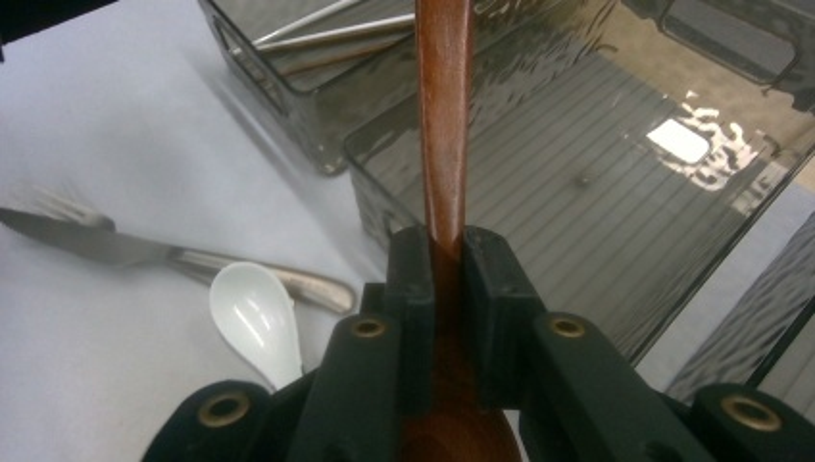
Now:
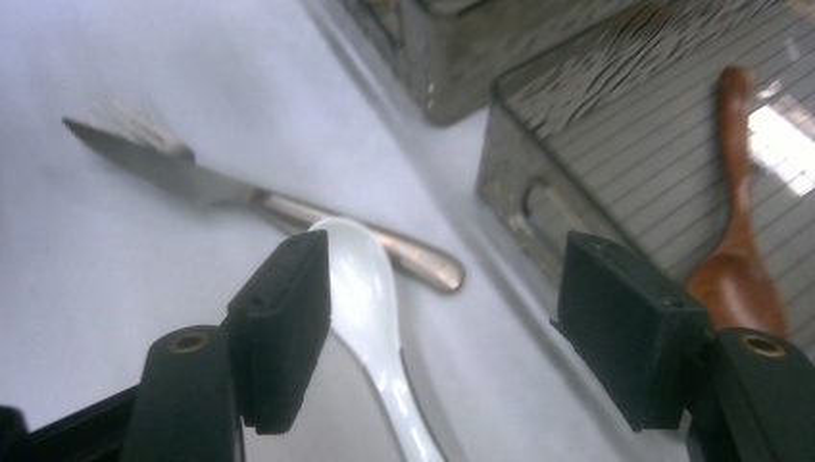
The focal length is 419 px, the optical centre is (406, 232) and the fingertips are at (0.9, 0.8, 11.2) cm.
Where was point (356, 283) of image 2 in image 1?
[260, 315]
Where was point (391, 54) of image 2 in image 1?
[282, 121]
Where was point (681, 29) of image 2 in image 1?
[508, 80]
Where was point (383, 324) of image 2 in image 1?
[285, 345]
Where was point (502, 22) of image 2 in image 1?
[359, 91]
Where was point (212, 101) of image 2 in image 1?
[129, 175]
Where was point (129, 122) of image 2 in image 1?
[50, 202]
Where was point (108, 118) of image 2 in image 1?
[29, 200]
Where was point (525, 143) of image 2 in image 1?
[372, 185]
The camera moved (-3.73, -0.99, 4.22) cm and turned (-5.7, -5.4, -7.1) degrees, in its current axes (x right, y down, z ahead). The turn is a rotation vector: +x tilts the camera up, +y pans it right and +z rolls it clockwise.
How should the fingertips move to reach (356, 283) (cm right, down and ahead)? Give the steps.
In image 1: (260, 315)
Lens distortion: small
Without the rotation = (260, 315) rotated by (5.7, 5.4, 7.1) degrees = (298, 255)
Shift in x = 298 - 356 = -58 px
Pixels from centre = 298 - 406 = -108 px
Depth = (focal length * move right - pixels from centre * move ahead) / shift = (419 * (-3.73) - (-108) * 4.22) / (-58) = (-1562.87 - (-455.76)) / (-58) = -1107.11 / (-58) = 19.1 cm
Right of the camera = (x - centre x) * depth / focal length = (356 - 406) * 19.1 / 419 = -2.3 cm
Down from the camera = (y - centre y) * depth / focal length = (283 - 232) * 19.1 / 419 = 2.3 cm
From the fingertips = (right, down, depth) - fingertips = (-2.3, 2.3, 19.1) - (0.9, 0.8, 11.2) = (-3.2, 1.5, 7.9) cm
Would closing now pinch that exact spot? no
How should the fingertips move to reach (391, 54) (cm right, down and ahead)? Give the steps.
In image 1: (282, 121)
Lens distortion: small
Without the rotation = (282, 121) rotated by (5.7, 5.4, 7.1) degrees = (338, 66)
Shift in x = 338 - 391 = -53 px
Pixels from centre = 338 - 406 = -68 px
Depth = (focal length * move right - pixels from centre * move ahead) / shift = (419 * (-3.73) - (-68) * 4.22) / (-53) = (-1562.87 - (-286.96)) / (-53) = -1275.91 / (-53) = 24.1 cm
Right of the camera = (x - centre x) * depth / focal length = (391 - 406) * 24.1 / 419 = -0.9 cm
Down from the camera = (y - centre y) * depth / focal length = (54 - 232) * 24.1 / 419 = -10.2 cm
From the fingertips = (right, down, depth) - fingertips = (-0.9, -10.2, 24.1) - (0.9, 0.8, 11.2) = (-1.8, -11.0, 12.9) cm
Would closing now pinch that exact spot? no
